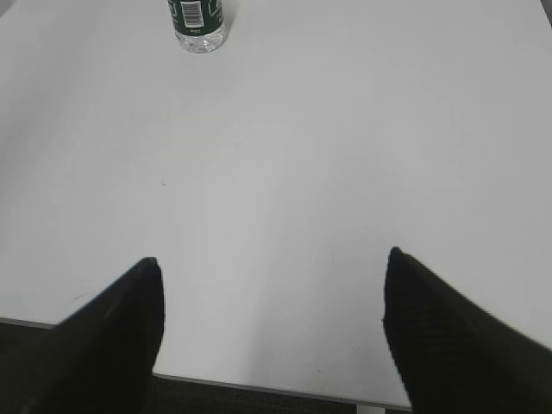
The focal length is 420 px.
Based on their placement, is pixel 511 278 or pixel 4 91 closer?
pixel 511 278

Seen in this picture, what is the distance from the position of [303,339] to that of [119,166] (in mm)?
243

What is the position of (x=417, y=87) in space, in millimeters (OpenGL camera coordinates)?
(158, 118, -485)

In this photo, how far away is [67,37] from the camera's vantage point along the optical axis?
531 mm

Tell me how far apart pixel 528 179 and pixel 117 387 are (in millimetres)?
429

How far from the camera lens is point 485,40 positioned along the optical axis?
20.91 inches

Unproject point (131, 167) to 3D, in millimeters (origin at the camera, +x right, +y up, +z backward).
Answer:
(-145, 23, -420)

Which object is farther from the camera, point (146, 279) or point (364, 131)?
point (364, 131)

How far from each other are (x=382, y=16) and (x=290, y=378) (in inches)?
18.08

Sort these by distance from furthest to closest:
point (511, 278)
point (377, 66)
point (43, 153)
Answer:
point (377, 66)
point (43, 153)
point (511, 278)

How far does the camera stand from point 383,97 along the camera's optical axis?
0.48 meters

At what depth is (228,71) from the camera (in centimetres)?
50.0

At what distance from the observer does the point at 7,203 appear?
396 mm

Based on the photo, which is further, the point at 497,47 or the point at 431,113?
the point at 497,47

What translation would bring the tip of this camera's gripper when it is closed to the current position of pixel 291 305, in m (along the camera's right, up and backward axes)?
(0.012, -0.067, -0.222)

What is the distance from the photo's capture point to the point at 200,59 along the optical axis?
0.51 metres

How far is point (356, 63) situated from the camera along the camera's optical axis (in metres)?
0.51

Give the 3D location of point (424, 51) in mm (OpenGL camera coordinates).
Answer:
(179, 171, -520)

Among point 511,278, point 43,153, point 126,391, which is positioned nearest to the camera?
point 126,391

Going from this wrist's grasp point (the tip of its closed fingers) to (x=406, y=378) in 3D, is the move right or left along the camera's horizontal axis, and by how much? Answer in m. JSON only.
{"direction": "right", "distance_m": 0.033}

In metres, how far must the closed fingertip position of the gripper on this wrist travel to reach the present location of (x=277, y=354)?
0.23

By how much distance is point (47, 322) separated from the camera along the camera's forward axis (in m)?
0.34

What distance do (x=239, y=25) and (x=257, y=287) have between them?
355mm

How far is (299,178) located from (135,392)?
32.5cm

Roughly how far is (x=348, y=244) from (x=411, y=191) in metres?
0.09

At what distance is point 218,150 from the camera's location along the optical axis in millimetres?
433

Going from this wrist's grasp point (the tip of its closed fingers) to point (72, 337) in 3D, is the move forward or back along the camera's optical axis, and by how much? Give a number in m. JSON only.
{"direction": "back", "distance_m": 0.042}
